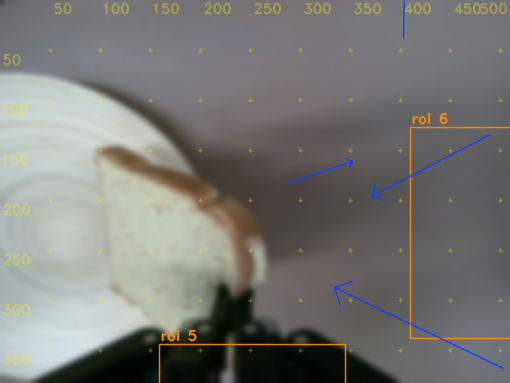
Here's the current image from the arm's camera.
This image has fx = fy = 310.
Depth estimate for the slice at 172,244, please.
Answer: The depth is 15.7 cm.
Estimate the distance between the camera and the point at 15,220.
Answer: About 28.7 cm.
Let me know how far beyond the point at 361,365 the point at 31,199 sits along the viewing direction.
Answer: Just about 18.6 cm.
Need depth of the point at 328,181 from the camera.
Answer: Somewhere near 31.5 cm.
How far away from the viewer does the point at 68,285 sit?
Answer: Maybe 31.1 cm.
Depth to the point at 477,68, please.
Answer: It's about 29.2 cm away.
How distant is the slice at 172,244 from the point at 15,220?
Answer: It comes to 22.6 cm.
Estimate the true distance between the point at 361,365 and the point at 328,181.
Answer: Estimated: 23.3 cm.
